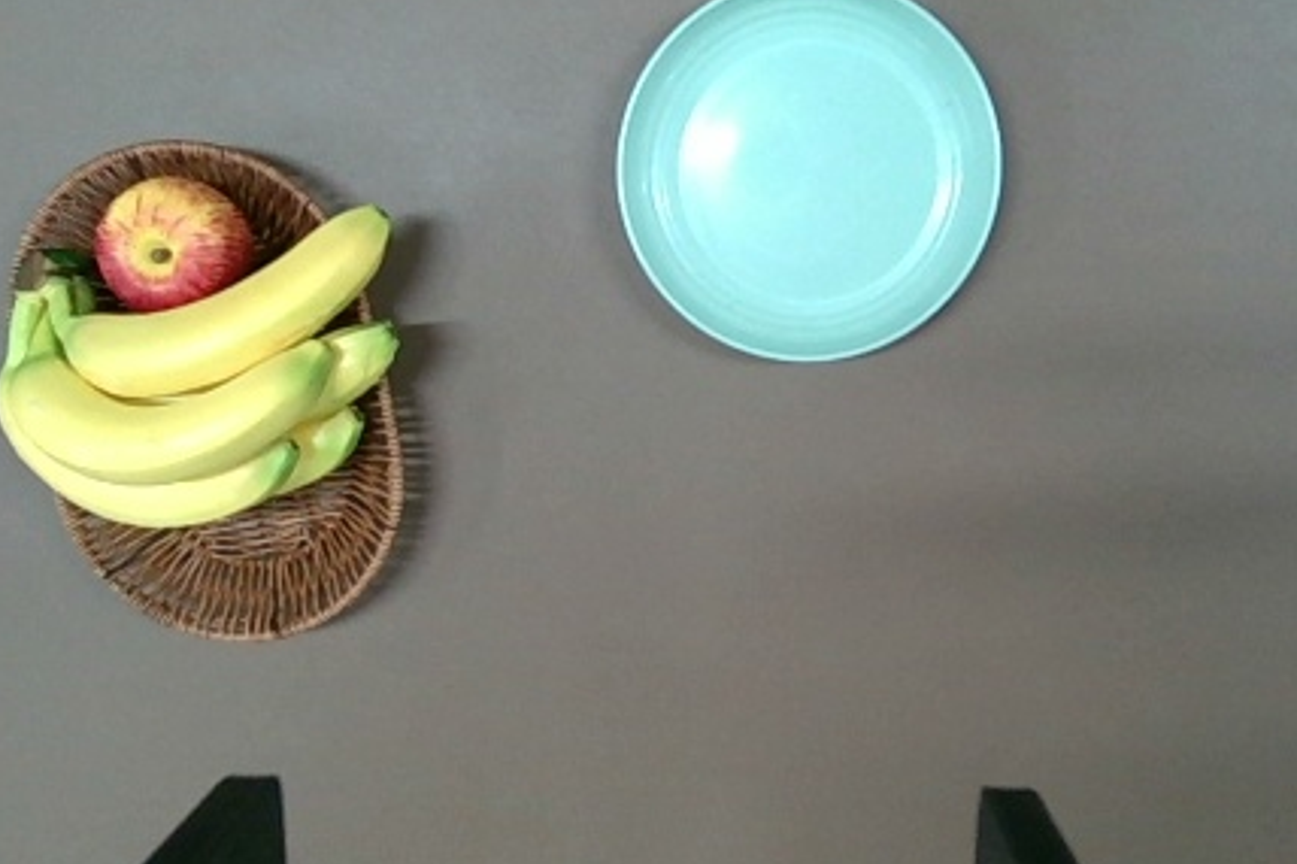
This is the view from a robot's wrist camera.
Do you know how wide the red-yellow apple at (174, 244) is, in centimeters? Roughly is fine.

Approx. 7 cm

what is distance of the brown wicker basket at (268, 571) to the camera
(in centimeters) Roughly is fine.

Approx. 69 cm

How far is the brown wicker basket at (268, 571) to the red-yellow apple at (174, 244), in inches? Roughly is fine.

Approx. 8 in

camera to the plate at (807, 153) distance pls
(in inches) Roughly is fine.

Approx. 25 in

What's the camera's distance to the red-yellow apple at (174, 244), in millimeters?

Approx. 594 mm

